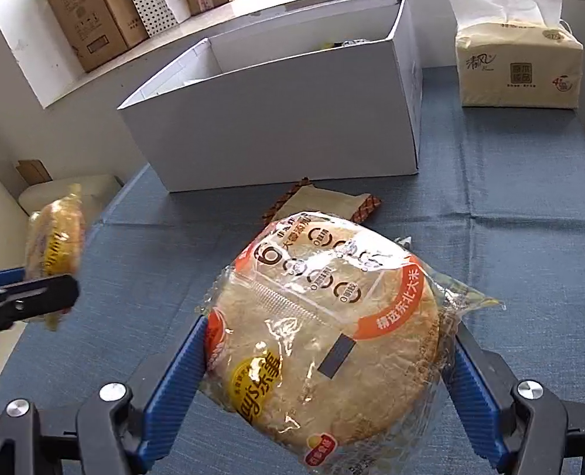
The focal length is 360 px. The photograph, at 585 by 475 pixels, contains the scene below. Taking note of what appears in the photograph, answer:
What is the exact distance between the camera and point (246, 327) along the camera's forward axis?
107mm

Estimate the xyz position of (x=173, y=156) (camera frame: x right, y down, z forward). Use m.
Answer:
(-0.128, -0.085, 0.363)

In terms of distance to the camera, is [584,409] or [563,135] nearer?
[584,409]

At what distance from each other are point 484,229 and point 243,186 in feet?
0.77

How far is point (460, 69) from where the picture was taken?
305 mm

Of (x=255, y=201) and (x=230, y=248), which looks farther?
(x=255, y=201)

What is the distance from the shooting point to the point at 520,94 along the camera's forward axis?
292 millimetres

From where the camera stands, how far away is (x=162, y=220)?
1.243 ft

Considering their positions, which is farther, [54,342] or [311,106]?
[54,342]

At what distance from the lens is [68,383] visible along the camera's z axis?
0.858 ft

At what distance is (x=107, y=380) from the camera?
0.25 m

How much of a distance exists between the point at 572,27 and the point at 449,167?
30.3 cm

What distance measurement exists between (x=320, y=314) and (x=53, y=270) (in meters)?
0.17

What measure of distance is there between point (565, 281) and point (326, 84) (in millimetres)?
218

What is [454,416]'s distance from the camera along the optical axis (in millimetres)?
157

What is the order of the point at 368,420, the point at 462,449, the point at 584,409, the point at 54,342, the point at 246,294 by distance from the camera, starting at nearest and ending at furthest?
the point at 584,409 < the point at 368,420 < the point at 246,294 < the point at 462,449 < the point at 54,342

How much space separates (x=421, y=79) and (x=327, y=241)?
0.36 meters

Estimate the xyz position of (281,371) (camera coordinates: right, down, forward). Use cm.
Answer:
(-0.4, 3.8, 9.8)

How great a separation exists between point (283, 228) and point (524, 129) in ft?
0.95

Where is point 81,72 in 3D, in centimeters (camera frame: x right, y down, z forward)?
(-65.3, -48.8, 87.4)

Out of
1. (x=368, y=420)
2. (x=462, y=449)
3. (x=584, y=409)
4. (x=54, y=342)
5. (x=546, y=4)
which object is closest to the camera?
(x=584, y=409)

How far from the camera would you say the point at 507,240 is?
0.21m

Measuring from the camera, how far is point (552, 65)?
252 millimetres
